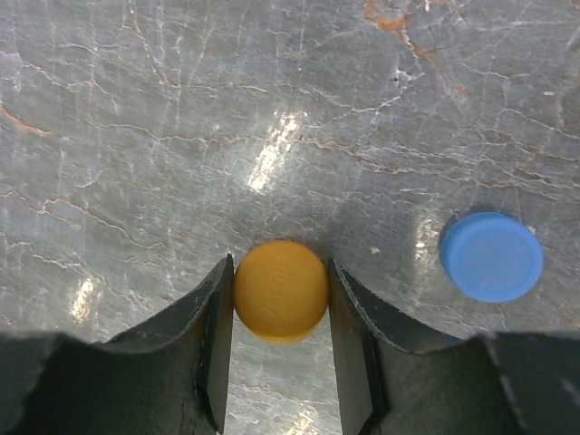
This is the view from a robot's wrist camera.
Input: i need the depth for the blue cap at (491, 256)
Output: 12.7 cm.
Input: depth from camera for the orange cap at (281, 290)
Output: 13.8 cm.
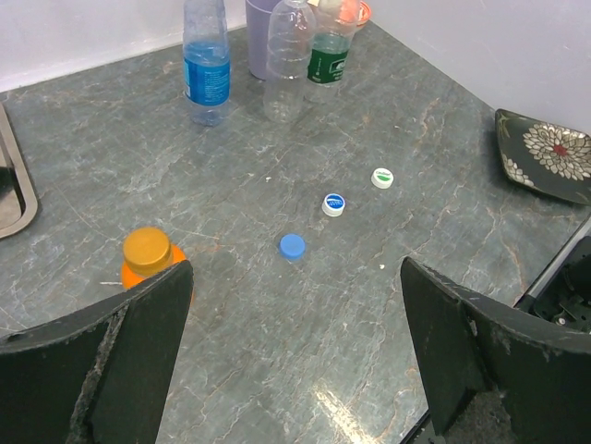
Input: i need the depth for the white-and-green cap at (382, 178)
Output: 55.2 cm.
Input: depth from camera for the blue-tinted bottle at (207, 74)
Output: 48.4 cm.
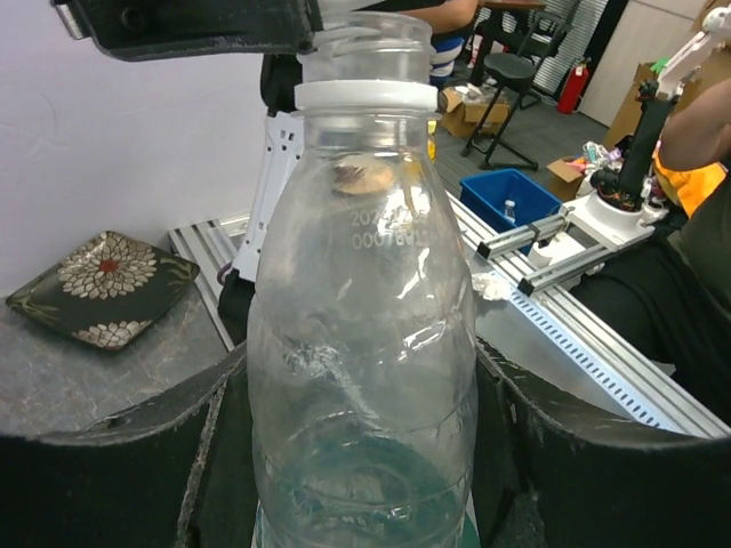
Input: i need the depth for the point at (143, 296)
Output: 66.6 cm.
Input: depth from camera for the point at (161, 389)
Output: 57.4 cm.
